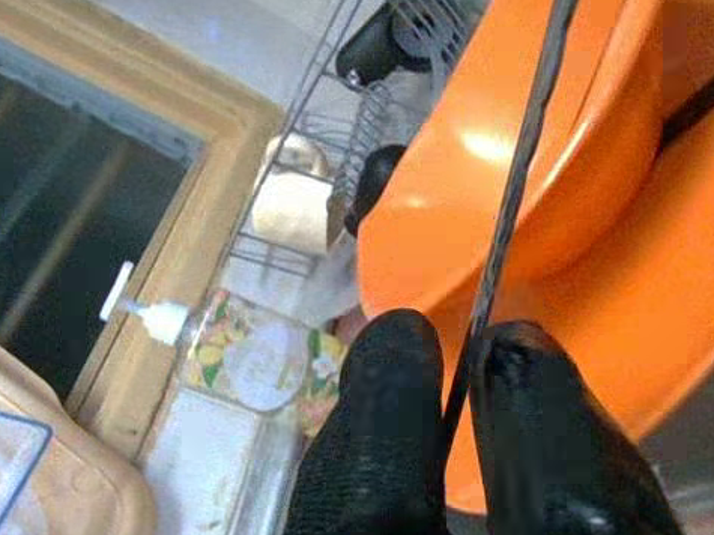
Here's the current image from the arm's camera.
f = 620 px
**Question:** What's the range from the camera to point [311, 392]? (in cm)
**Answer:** 44.0 centimetres or so.

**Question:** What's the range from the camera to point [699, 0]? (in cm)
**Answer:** 22.3 centimetres or so.

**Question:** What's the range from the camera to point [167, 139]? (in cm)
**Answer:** 74.5 centimetres or so.

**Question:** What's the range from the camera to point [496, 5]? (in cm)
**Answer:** 30.1 centimetres or so.

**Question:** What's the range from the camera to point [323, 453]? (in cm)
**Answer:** 6.6 centimetres or so.

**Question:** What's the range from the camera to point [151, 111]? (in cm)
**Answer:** 72.4 centimetres or so.

